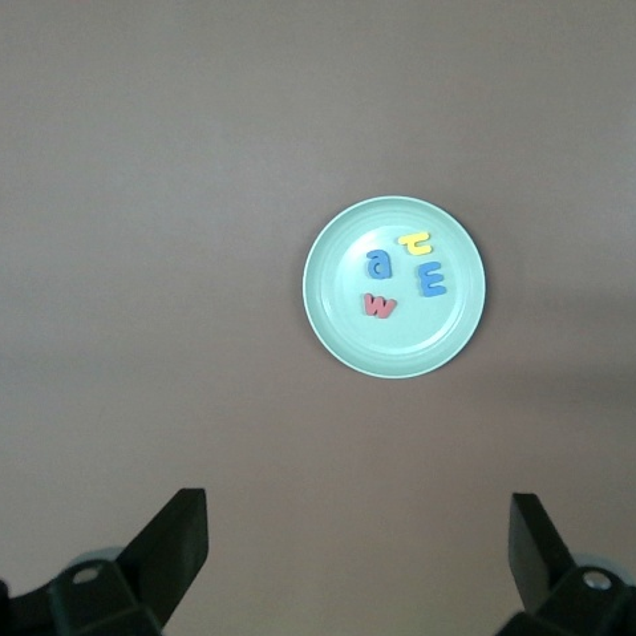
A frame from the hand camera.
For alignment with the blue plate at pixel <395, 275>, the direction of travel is right.
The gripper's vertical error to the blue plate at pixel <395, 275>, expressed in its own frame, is 8.0 centimetres up.
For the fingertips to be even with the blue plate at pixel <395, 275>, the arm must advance 42.5 centimetres.
